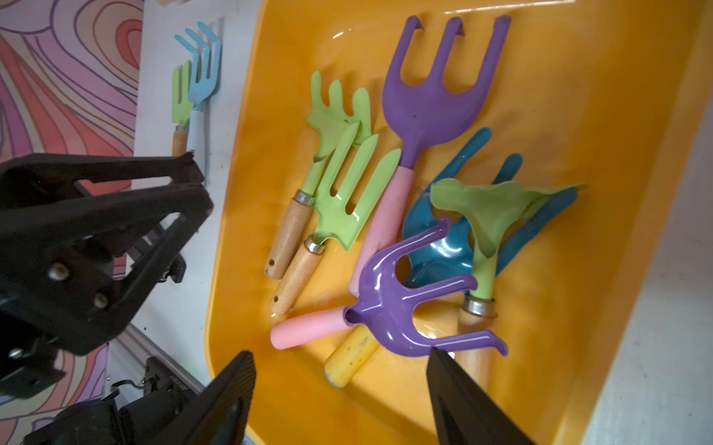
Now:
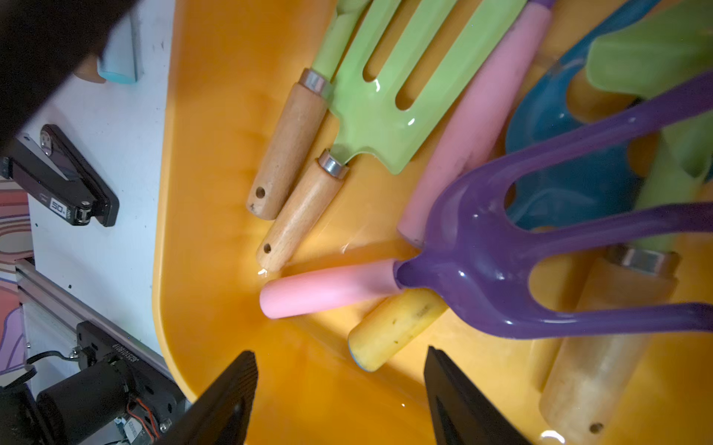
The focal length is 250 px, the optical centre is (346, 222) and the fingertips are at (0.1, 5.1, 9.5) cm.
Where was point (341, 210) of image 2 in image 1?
[321, 274]
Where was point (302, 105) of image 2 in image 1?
[295, 210]
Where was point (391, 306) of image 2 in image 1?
[348, 338]
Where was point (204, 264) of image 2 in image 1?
[236, 309]
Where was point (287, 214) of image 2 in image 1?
[288, 276]
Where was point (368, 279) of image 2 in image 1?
[331, 319]
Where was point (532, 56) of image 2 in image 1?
[409, 189]
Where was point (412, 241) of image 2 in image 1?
[353, 294]
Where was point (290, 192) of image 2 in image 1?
[289, 262]
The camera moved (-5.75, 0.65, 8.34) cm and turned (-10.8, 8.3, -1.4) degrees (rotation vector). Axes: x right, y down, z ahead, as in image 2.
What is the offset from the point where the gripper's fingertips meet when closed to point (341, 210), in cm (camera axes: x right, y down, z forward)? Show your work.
Same point in image 1: (321, 274)
Lens distortion: small
Without the rotation = (321, 274) rotated by (10.8, -8.3, 1.4) degrees = (284, 226)
Disparity in x = 284 − 341 = -57 px
Pixels from centre = 284 − 346 = -62 px
Depth = (focal length × move right − pixels from centre × move ahead) ÷ disparity = (250 × (-5.75) − (-62) × 8.34) ÷ (-57) = (-1437.5 − (-517.08)) ÷ (-57) = -920.42 ÷ (-57) = 16.1 cm
Right of the camera = (x − centre x) × depth ÷ focal length = (341 − 346) × 16.1 ÷ 250 = -0.3 cm
Down from the camera = (y − centre y) × depth ÷ focal length = (210 − 222) × 16.1 ÷ 250 = -0.8 cm
Offset = (right, down, depth) − fingertips = (-0.3, -0.8, 16.1) − (0.1, 5.1, 9.5) = (-0.4, -5.9, 6.6) cm
Between the fingers? no
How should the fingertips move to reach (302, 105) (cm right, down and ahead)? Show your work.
Same point in image 1: (295, 210)
Lens distortion: small, but non-square pixels can throw off triangulation
Estimated depth ≈ 14.4 cm
Right of the camera ≈ -2.5 cm
Down from the camera ≈ -6.3 cm
Offset = (right, down, depth) − fingertips = (-2.5, -6.3, 14.4) − (0.1, 5.1, 9.5) = (-2.6, -11.4, 4.9) cm
Between the fingers? no
